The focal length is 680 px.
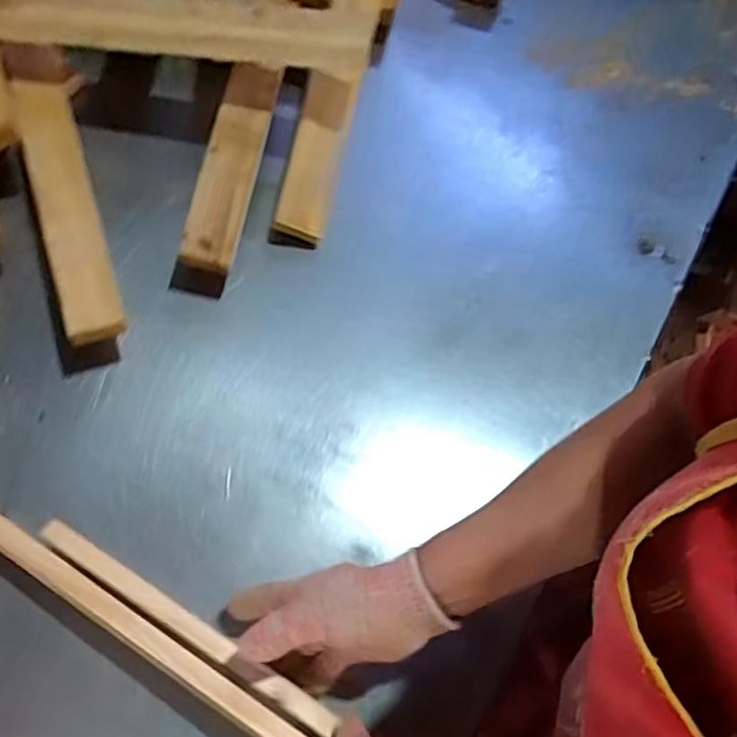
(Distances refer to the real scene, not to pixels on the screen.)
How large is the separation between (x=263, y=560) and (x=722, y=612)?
438 millimetres

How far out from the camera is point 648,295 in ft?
2.554

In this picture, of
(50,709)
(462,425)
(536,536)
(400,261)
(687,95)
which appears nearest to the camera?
(536,536)

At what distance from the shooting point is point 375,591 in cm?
44.8

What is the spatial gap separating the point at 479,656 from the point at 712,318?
3.084ft

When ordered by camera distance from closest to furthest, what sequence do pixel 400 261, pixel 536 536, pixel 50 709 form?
pixel 536 536, pixel 50 709, pixel 400 261

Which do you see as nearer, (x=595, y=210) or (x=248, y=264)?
(x=248, y=264)

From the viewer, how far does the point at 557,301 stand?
771 millimetres

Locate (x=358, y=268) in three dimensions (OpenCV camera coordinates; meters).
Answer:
(-0.014, -0.099, 0.748)

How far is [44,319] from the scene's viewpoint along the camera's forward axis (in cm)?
66.1

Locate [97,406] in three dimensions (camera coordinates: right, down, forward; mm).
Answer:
(-262, 39, 637)

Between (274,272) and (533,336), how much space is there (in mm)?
280

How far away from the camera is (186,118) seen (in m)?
0.864

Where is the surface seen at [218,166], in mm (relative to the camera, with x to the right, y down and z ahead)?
(-150, -191, 698)

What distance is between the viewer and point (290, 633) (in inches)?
17.62

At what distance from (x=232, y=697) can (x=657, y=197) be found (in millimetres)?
718

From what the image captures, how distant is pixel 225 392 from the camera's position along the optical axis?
2.196 feet

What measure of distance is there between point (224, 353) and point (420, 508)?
9.78 inches

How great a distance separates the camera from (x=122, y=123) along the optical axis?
2.733 ft

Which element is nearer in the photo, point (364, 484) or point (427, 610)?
point (427, 610)

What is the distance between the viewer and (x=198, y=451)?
636mm

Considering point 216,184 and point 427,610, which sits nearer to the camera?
point 427,610

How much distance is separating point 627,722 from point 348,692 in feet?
1.084
